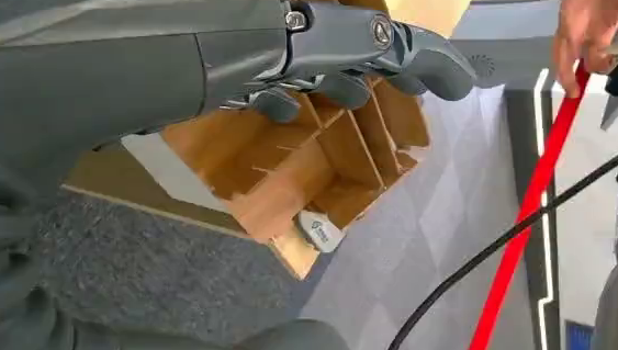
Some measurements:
Guess how far the surface at (292, 187) is from the lens.
A. 44.3cm B. 28.8cm C. 68.2cm D. 18.8cm
Answer: A
Find the depth of the surface at (352, 124).
A. 23.5cm B. 39.7cm
Answer: B
Please compare the surface at (385, 177) and the surface at (298, 123) and say which is nearer to the camera.
A. the surface at (298, 123) B. the surface at (385, 177)
Answer: A
The surface at (313, 187) and the surface at (399, 159): distance?
A. 17.6cm B. 4.3cm C. 8.7cm
Answer: C
What is the Euclidean distance between the surface at (396, 109) and the surface at (298, 123)?
A. 9.3cm B. 4.3cm
Answer: A
Checking: how far is the surface at (399, 159) from my camera right now?
A. 26.2cm B. 43.7cm
Answer: B
Estimate how far from the lens the surface at (396, 109) is.
A. 63.5cm B. 40.6cm
Answer: B
Between the surface at (292, 187) and the surface at (352, 124), how far is it?
A. 5.6cm B. 21.9cm C. 8.8cm D. 13.9cm
Answer: C
